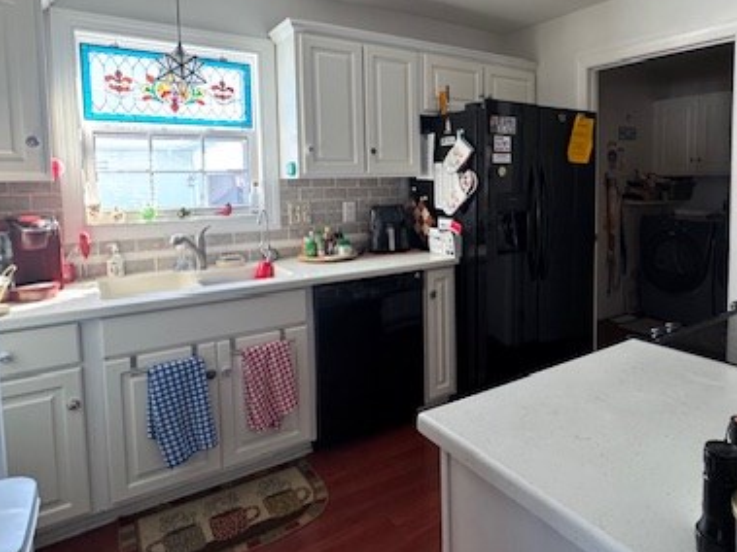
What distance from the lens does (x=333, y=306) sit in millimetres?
2502

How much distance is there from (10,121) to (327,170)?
1.26 meters

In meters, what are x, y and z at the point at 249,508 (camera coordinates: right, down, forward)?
(-0.43, 0.89, 2.26)

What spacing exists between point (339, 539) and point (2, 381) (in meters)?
1.24

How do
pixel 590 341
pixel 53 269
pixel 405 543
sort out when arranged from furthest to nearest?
pixel 590 341
pixel 53 269
pixel 405 543

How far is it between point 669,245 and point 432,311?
247 centimetres

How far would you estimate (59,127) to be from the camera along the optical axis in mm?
2458

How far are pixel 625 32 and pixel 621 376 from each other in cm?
249

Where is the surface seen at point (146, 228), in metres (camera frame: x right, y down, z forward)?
(-1.02, -0.25, 2.70)

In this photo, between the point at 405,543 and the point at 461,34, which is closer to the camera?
the point at 405,543

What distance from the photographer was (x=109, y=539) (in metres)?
2.19

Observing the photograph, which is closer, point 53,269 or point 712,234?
point 53,269

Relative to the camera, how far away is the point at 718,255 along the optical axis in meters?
3.68

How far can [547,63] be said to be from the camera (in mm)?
3234

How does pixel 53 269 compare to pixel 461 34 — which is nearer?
pixel 53 269

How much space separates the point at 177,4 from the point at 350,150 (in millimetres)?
1073

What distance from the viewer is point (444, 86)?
294cm

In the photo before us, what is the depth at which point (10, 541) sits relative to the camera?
137cm

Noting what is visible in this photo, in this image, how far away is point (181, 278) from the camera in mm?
2709

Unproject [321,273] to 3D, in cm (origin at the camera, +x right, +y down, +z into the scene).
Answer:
(-19, -3, 250)

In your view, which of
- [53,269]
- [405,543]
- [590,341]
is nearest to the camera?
[405,543]

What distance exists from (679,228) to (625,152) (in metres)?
0.83

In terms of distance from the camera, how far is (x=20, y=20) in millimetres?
2080
